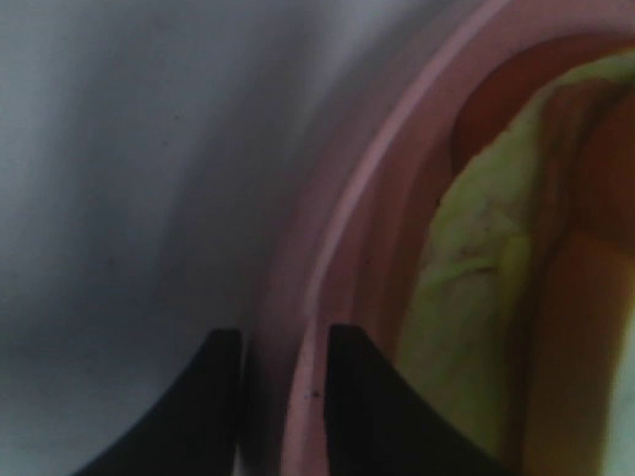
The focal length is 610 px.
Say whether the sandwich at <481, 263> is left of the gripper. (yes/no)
no
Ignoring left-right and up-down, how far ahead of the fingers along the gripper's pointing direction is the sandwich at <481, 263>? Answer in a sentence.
Along where the gripper points, the separation between its tips and the sandwich at <481, 263> is 2.1 centimeters.
